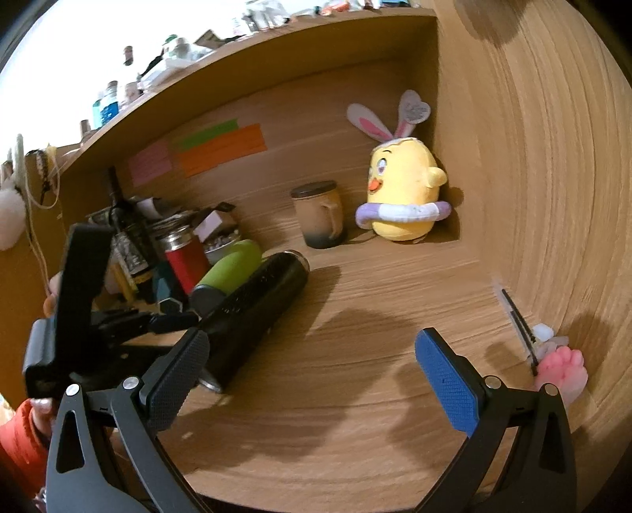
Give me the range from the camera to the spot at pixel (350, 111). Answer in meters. approximately 0.410 meters
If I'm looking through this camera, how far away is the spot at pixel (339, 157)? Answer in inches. approximately 18.4 inches
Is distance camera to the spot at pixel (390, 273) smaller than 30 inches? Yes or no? yes
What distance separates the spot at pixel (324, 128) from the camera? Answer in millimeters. approximately 443 millimeters
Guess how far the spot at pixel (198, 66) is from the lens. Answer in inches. approximately 8.5 inches
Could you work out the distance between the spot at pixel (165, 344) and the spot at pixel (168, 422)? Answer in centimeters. approximately 29.2 centimeters
